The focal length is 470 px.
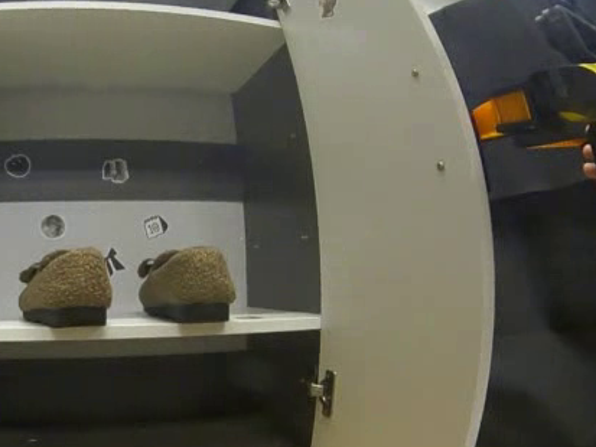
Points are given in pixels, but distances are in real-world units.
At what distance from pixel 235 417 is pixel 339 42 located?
0.583 metres

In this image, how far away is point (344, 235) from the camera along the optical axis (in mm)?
507

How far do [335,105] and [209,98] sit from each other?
38.0 cm

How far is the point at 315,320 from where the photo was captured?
0.527m

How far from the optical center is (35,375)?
54.2 cm

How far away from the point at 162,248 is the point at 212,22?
414 millimetres

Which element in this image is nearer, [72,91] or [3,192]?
[3,192]

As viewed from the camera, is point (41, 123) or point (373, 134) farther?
point (41, 123)

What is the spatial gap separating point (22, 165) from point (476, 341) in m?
0.678

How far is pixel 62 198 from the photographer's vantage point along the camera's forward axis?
26.00 inches

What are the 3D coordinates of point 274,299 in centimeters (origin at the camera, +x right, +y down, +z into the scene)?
(-3.3, 12.6, 68.0)

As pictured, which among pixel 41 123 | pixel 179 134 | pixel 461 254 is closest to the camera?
pixel 461 254

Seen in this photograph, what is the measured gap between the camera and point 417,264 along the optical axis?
40.1 centimetres

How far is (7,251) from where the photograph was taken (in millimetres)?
604

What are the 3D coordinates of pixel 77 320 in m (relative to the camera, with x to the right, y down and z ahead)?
(-0.199, 0.101, 0.376)

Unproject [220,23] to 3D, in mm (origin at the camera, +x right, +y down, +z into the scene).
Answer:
(-74, -310, 580)

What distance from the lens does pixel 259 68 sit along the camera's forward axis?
2.352 feet

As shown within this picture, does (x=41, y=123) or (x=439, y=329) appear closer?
(x=439, y=329)

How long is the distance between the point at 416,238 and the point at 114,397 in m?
0.501

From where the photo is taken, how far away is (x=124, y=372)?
611 mm

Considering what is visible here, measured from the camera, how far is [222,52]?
2.167ft

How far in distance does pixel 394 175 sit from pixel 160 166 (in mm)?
456

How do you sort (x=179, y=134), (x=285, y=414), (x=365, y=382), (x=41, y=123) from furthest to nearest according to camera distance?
(x=179, y=134)
(x=41, y=123)
(x=285, y=414)
(x=365, y=382)
